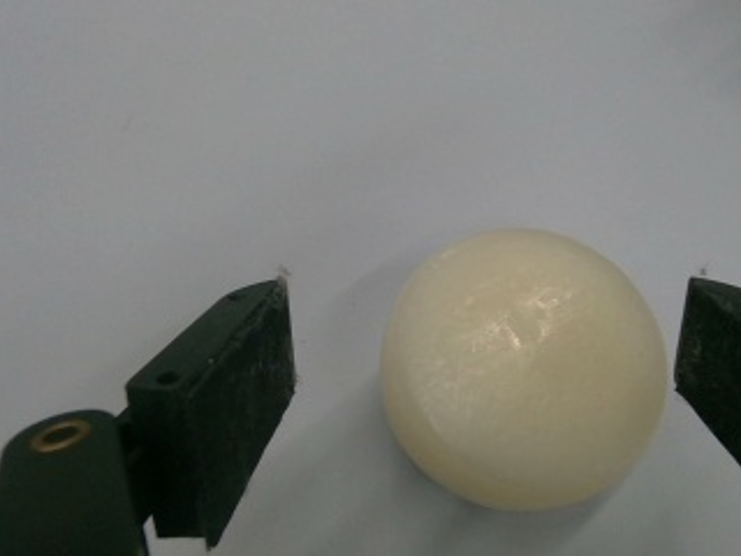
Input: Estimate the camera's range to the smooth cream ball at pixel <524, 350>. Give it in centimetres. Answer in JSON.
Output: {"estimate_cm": 10.6}
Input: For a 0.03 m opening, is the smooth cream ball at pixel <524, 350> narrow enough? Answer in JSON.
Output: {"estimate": false}
